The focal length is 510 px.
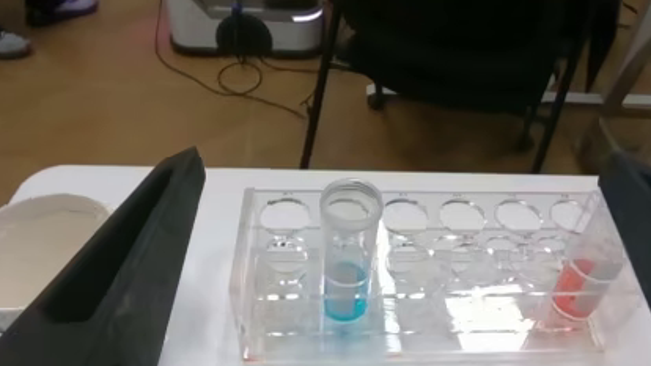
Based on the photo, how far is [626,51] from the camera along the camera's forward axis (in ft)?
5.234

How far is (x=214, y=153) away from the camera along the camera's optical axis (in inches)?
60.95

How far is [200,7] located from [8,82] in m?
0.689

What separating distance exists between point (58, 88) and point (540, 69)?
153.8 centimetres

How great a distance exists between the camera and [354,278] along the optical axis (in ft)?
0.887

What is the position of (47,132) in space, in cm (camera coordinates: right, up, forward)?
(-83.7, 15.2, 159.6)

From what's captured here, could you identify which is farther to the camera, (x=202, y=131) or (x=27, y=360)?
(x=202, y=131)

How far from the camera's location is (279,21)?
185.5 cm

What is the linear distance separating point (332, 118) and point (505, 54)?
2.592 feet

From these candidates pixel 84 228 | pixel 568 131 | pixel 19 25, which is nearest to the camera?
pixel 84 228

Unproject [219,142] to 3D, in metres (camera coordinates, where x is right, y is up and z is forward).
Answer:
(-0.322, 0.125, 1.586)

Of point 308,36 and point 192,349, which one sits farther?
point 308,36

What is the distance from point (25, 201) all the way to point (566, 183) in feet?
1.318

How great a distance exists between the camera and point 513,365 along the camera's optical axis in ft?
1.020

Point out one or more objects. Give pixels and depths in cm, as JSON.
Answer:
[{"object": "blue tube", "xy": [346, 255], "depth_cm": 25.9}, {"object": "red tube", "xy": [584, 278], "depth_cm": 28.2}]

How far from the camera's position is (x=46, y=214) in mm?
287

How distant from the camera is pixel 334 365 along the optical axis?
310 mm

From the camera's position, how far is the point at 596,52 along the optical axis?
3.681 feet
